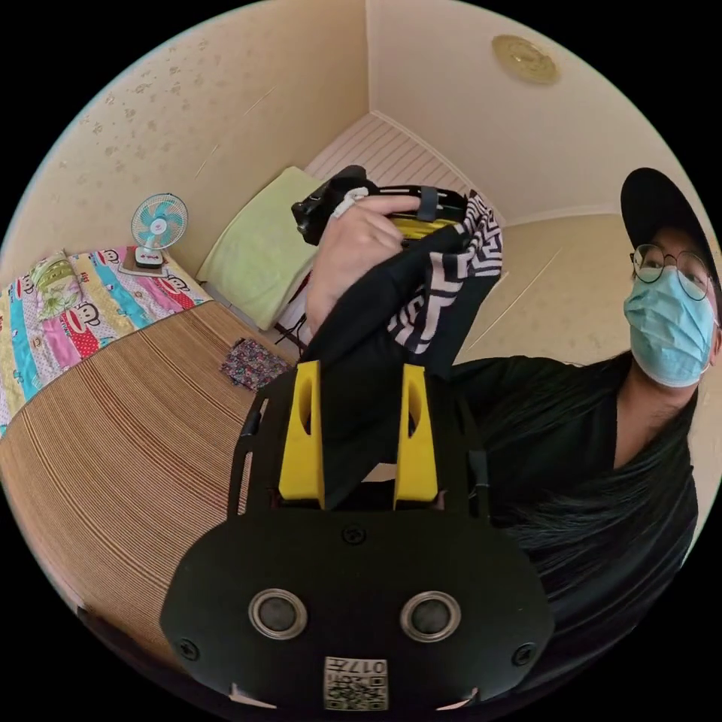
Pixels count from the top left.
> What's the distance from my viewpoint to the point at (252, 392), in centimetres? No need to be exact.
Around 91 centimetres
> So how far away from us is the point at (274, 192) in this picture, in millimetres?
Around 1566 millimetres
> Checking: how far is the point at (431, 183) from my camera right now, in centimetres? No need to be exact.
Around 183 centimetres
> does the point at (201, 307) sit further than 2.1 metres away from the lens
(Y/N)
N
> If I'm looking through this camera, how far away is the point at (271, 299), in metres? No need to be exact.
Around 1.92 metres
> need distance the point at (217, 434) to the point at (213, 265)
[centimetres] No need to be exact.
Around 197 centimetres
